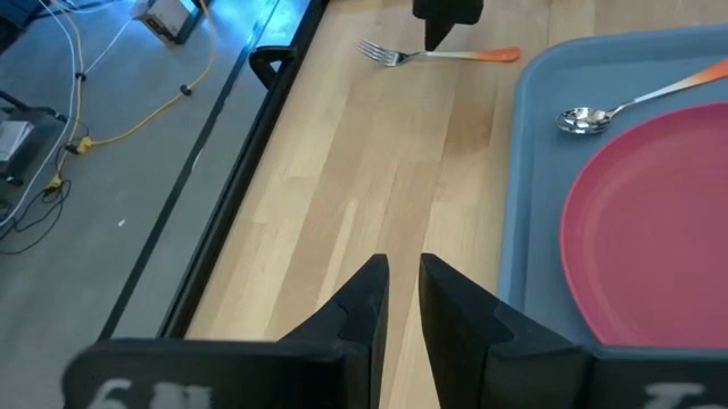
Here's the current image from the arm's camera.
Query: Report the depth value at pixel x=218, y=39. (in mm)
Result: About 2541 mm from the camera.
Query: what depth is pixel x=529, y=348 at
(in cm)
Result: Roughly 5.6 cm from the viewpoint.
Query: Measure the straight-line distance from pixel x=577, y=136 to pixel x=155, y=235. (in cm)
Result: Around 195.8 cm, point to point.
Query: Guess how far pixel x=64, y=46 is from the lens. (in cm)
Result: Somewhere near 337.9 cm.
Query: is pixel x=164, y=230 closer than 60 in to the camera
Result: No.
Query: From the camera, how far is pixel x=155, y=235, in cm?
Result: Roughly 183.6 cm from the viewpoint.
